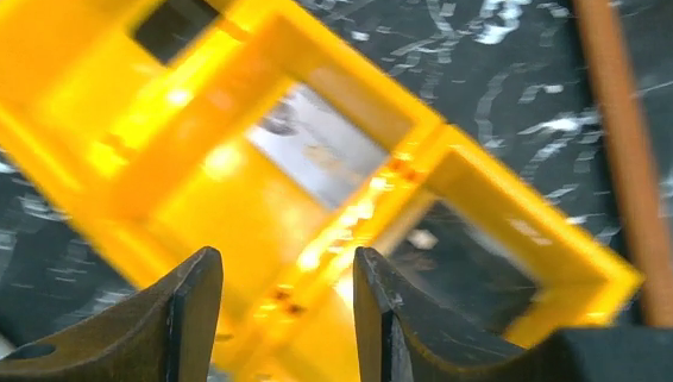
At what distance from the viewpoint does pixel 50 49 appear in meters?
0.327

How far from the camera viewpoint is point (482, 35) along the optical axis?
1.196 feet

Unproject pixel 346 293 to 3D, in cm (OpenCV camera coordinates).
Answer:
(0.6, 6.4, 32.3)

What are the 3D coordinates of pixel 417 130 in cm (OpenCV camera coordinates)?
(4.1, -3.1, 26.8)

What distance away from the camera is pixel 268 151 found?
34.3 cm

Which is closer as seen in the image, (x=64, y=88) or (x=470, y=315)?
(x=470, y=315)

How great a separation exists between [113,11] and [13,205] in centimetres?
15.1

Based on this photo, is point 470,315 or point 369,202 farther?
point 470,315

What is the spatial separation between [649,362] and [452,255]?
0.298 meters

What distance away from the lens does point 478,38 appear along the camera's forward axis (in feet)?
1.194

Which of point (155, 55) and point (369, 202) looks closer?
point (369, 202)

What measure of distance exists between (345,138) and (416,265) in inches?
3.72

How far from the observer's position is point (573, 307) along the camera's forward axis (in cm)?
27.9

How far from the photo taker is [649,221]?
311mm

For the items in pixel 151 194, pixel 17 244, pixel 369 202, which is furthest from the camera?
pixel 17 244

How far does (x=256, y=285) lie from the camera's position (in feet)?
1.064

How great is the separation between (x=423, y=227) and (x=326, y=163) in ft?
0.247

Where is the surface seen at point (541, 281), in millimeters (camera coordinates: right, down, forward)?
(124, 55, 319)

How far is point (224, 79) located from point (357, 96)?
0.077m

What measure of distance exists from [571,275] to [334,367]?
14.6cm

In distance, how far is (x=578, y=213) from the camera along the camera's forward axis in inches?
13.22

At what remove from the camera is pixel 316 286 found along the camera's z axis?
0.825ft

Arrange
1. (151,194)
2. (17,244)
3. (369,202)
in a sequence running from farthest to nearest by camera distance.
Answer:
(17,244), (151,194), (369,202)
